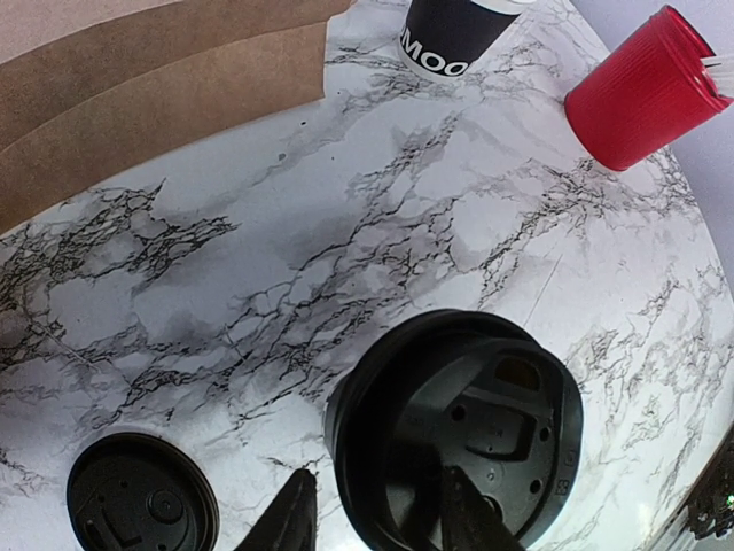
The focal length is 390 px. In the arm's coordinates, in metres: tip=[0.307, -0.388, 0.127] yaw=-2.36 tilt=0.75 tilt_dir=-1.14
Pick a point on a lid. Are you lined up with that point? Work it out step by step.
Lid: pixel (460, 442)
Where the gripper would land, going straight down: (377, 484)
Offset right in the image ≈ 0.023 m
Offset up in the image ≈ 0.010 m
Image right, in the arm's axes = (cos(yaw), sin(yaw)) = (cos(-2.36), sin(-2.36)) = (-0.710, -0.704)
Image up, in the arm's axes = (-sin(yaw), cos(yaw)) = (0.704, -0.710)
Move = offset right × image right + offset up × image up = 0.023 × (-0.710, -0.704) + 0.010 × (0.704, -0.710) = (-0.009, -0.023) m
Target = tip + move = (0.307, -0.388) + (-0.009, -0.023) = (0.298, -0.411) m
Distance to move = √((-0.009)² + (-0.023)²) = 0.025 m
Lined up (within 0.02 m)? 0.025 ≥ 0.02, so no
